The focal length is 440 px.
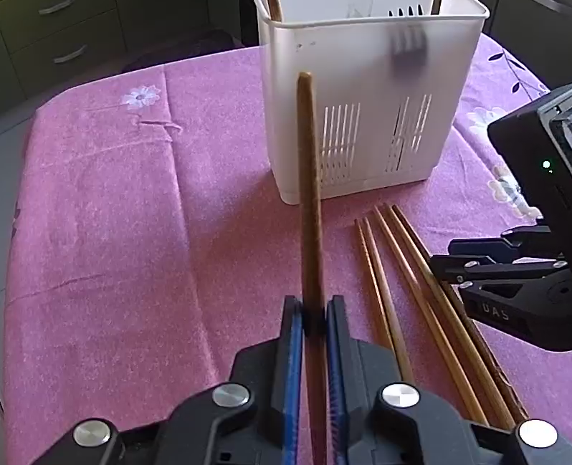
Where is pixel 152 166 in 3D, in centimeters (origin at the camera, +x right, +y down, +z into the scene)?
(-11.9, -5.7, 37.7)

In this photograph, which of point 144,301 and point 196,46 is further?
point 196,46

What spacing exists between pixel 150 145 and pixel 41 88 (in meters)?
1.523

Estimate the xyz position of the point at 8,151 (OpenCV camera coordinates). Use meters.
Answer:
(-1.097, -0.297, 1.465)

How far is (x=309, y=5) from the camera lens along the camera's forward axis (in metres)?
0.262

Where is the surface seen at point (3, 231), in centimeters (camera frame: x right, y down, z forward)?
(-93.0, 1.3, 124.0)

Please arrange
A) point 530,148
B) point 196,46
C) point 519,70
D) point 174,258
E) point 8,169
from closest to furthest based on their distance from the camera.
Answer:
point 530,148 → point 174,258 → point 519,70 → point 8,169 → point 196,46

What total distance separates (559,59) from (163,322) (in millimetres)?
820

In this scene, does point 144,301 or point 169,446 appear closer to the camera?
point 169,446

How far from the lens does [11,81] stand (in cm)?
142.1

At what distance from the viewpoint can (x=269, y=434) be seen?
0.248 ft

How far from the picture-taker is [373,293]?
0.977 feet

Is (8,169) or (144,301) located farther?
(8,169)

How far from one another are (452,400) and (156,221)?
252mm

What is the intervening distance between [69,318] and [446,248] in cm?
28.4

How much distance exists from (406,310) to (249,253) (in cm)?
11.9

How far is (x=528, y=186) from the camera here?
0.542 feet

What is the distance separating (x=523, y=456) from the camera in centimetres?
6.2

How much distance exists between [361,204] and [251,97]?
0.174 meters

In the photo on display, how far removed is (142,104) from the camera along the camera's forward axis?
1.423 ft

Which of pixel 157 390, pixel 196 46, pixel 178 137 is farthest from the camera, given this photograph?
pixel 196 46

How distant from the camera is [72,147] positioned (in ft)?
1.303

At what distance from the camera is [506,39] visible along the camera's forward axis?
762 millimetres
